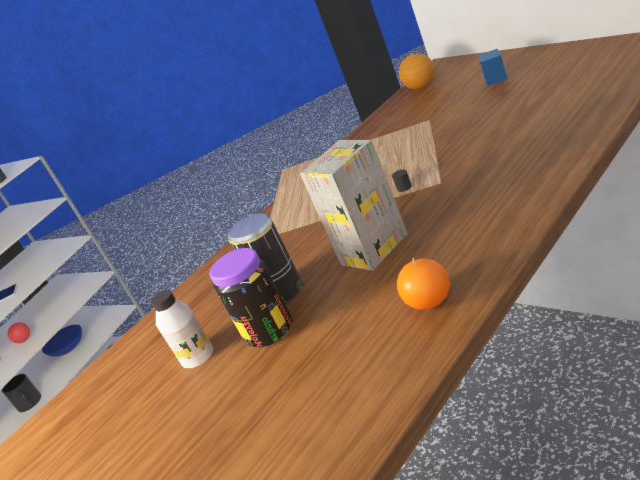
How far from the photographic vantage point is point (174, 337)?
0.922 metres

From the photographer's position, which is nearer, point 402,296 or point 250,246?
point 402,296

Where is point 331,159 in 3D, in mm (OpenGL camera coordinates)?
(16, 109, -944)

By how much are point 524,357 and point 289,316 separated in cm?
103.5

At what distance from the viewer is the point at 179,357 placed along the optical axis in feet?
3.097

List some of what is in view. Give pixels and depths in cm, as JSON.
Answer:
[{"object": "box", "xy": [355, 203], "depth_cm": 93.8}, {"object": "can", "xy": [268, 251], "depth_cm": 94.9}, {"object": "bottle", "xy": [181, 330], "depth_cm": 91.9}, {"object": "cap", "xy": [401, 180], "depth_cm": 112.6}]

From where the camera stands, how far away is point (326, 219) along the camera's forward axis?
972 millimetres

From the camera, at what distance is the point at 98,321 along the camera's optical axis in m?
2.489

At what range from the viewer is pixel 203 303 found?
1.084 m

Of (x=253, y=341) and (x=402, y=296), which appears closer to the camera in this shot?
(x=402, y=296)

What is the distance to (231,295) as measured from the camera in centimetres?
87.7

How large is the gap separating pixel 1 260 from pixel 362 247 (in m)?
2.023

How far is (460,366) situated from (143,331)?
0.530 meters

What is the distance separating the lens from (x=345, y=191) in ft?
3.027

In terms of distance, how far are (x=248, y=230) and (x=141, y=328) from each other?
0.278 meters

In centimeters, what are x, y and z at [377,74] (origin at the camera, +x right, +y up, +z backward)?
(19.8, 56.9, -240.1)

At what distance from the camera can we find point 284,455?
0.744m
